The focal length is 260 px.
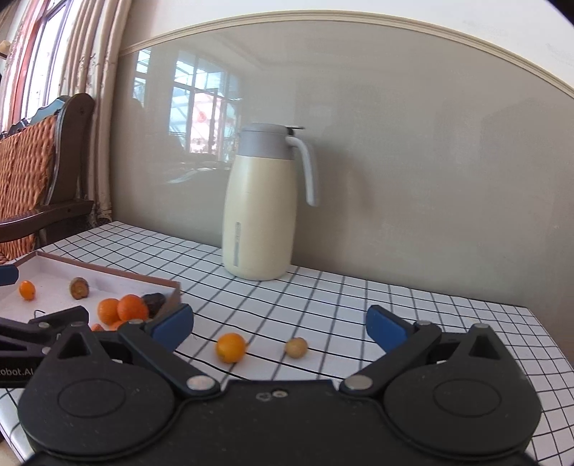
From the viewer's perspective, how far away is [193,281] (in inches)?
18.03

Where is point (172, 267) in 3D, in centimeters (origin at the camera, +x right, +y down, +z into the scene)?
(-21.0, 4.7, 49.4)

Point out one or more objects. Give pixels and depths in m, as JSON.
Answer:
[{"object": "small yellowish fruit", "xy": [296, 347], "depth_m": 0.299}, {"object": "tray", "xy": [54, 280], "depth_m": 0.358}, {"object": "brown fruit", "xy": [79, 288], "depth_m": 0.331}]

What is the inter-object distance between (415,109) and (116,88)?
2.794ft

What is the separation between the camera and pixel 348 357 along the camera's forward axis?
31.3 centimetres

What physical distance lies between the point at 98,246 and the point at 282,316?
1.530 feet

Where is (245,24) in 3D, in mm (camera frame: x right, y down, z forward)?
(-82, -525, 478)

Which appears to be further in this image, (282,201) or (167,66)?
(167,66)

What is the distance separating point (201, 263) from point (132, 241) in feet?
0.698

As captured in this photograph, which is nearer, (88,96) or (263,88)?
(263,88)

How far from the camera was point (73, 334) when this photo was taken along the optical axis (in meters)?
0.066

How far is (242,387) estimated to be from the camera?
0.184 ft

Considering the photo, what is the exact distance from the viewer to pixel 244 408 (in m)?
0.049

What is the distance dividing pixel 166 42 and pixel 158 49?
0.032 meters

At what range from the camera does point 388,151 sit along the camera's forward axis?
478 millimetres

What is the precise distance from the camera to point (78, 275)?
36.2 centimetres

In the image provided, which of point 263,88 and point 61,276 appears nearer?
point 61,276

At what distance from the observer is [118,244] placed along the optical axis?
0.557 meters
